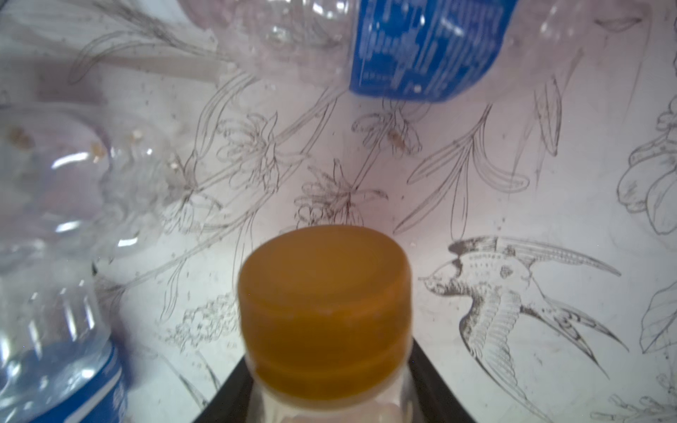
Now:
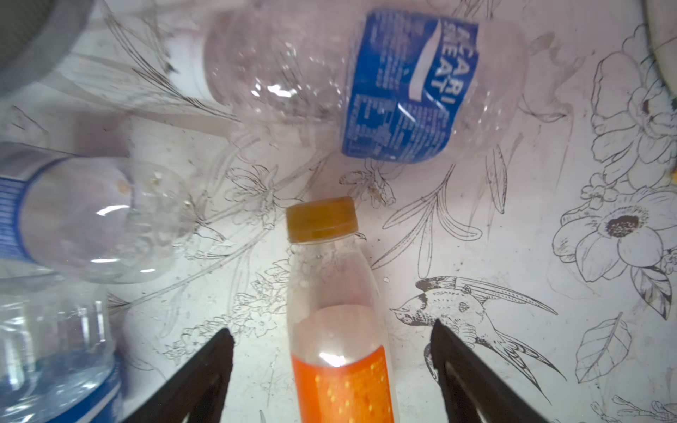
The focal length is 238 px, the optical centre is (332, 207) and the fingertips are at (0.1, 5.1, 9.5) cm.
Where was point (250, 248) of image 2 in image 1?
[251, 216]
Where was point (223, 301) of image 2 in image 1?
[226, 279]
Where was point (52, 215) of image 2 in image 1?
[9, 181]
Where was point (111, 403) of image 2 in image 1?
[111, 395]
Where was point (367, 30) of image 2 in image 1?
out of view
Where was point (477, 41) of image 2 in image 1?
out of view
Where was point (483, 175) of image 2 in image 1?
[531, 108]
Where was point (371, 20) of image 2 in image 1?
out of view
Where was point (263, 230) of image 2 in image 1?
[266, 194]
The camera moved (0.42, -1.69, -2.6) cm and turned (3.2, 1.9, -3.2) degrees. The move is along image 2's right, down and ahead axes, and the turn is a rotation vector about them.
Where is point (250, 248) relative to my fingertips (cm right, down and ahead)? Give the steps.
In image 1: (251, 216)
Lens distortion: small, but non-square pixels can throw off triangulation
Depth by eye ≈ 16.8 cm
Right of the camera ≈ -5.8 cm
Down from the camera ≈ 2.7 cm
From the fingertips = (right, down, depth) − fingertips = (-5.8, 2.7, 16.8) − (0.1, 5.1, 9.5) = (-5.9, -2.4, 7.3) cm
Is that point where the fingertips would close? no
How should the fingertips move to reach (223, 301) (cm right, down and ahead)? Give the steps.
In image 1: (226, 279)
Lens distortion: small
Corrected for the turn = (226, 279) rotated by (-3.2, -1.9, 3.2) degrees = (210, 289)
Disparity in x = 210 − 223 = -13 px
Pixels from centre = 210 − 332 = -122 px
Depth = (focal length × move right − pixels from centre × move ahead) ÷ disparity = (238 × 0.42 − (-122) × (-2.6)) ÷ (-13) = (99.96 − 317.2) ÷ (-13) = -217.24 ÷ (-13) = 16.7 cm
Right of the camera ≈ -7.7 cm
Down from the camera ≈ 6.2 cm
From the fingertips = (right, down, depth) − fingertips = (-7.7, 6.2, 16.7) − (0.1, 5.1, 9.5) = (-7.8, 1.1, 7.2) cm
Is that point where the fingertips would close? no
